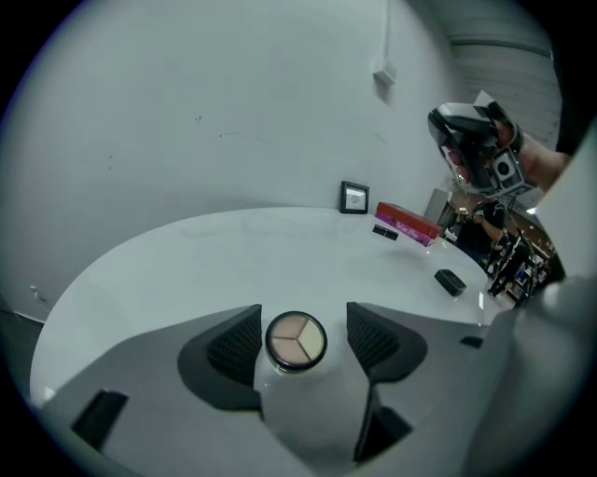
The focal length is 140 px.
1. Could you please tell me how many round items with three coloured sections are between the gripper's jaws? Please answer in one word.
One
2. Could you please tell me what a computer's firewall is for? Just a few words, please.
Blocking unwanted network traffic.
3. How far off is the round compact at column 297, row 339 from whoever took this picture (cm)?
8.3 centimetres
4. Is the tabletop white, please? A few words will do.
Yes, it is white.
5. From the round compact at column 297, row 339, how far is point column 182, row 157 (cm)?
40.9 centimetres
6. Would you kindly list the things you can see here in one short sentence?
I can see a gripper, a round three-section palette, a white table, a red and pink box, some small black items, a hand holding a device, and a pale wall.
